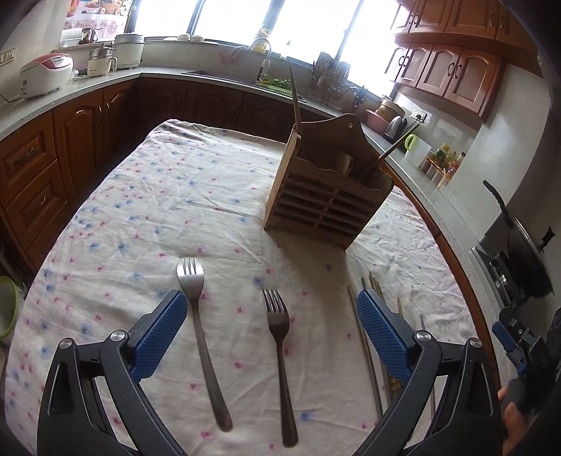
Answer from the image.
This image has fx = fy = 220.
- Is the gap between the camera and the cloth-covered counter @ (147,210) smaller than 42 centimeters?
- Yes.
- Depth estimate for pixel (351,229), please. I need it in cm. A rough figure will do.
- Looks like 31 centimeters.
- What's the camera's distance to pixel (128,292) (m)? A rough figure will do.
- 0.18 meters.
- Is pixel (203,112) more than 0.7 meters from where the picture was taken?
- Yes.
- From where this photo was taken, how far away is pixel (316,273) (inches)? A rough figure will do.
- I'd say 11 inches.
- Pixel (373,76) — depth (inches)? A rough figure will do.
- Close to 59 inches.
